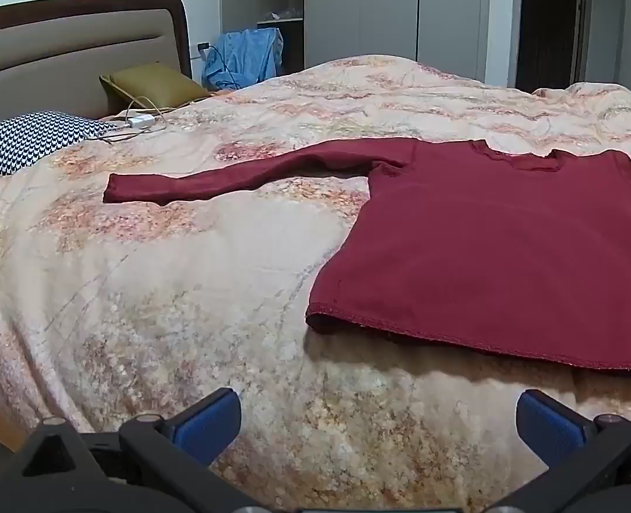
<question>quick q: pixel <197, 75> farther from cam than pixel <551, 45>? Format: JSON</question>
<answer>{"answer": false}</answer>
<question>How much distance separates the camera from pixel <97, 165>? Give it in m. A rough figure will do. Format: JSON</question>
<answer>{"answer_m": 0.72}</answer>
<question>Which has the larger distance to the camera, pixel <143, 97> or pixel <411, 251>? Format: JSON</question>
<answer>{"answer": "pixel <143, 97>"}</answer>
<question>Is the gap between the camera and pixel <144, 258> smaller than 0.7 meters? Format: JSON</question>
<answer>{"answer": true}</answer>
<question>does the camera sit more than 1 meter from pixel <218, 161>
Format: JSON</question>
<answer>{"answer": false}</answer>
<question>Report the point-to-point distance between pixel <411, 251> and pixel <143, 97>. Give it in m. A rough figure will do. Format: JSON</question>
<answer>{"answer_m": 1.60}</answer>
